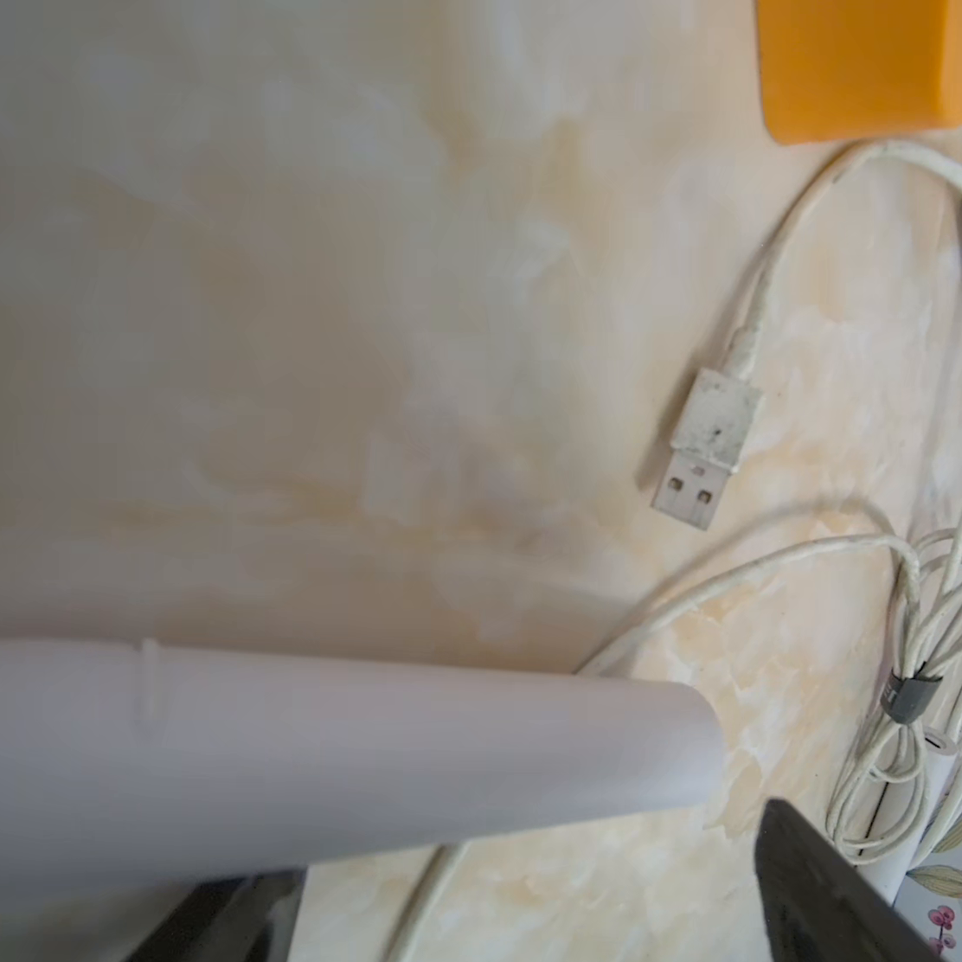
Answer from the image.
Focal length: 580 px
Q: Suppose the picture is drawn on a screen starting at its top row. Which shows up first, the loose USB plug seen at (x=708, y=448) or the smooth white cylinder seen at (x=159, y=747)?
A: The loose USB plug.
Q: In a mirror-image copy of the picture, is the smooth white cylinder seen at (x=159, y=747) farther left than the loose USB plug seen at (x=708, y=448)?
A: No.
Q: If this photo were printed on clear film and viewed from the back, would the smooth white cylinder seen at (x=159, y=747) be on the right or left of the loose USB plug seen at (x=708, y=448)?
A: Right.
